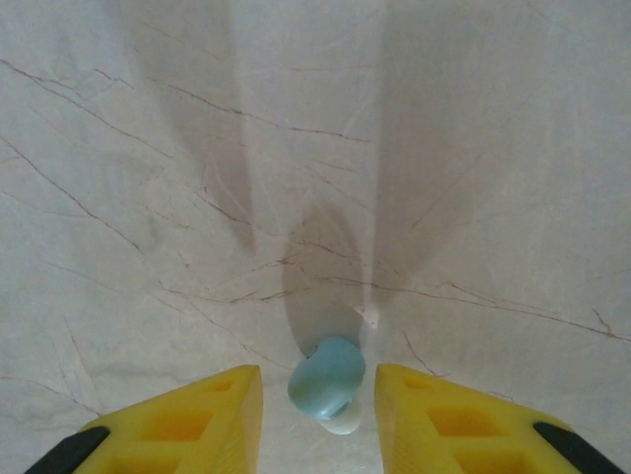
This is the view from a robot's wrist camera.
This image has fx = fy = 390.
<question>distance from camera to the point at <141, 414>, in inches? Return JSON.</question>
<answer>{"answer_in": 2.7}</answer>
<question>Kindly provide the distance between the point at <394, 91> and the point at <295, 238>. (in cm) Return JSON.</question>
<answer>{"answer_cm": 3.9}</answer>
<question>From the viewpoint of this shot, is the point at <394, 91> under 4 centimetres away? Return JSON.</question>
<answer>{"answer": false}</answer>
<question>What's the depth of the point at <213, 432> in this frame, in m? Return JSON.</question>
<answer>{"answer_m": 0.062}</answer>
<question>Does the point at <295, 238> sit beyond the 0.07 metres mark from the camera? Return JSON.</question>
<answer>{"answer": true}</answer>
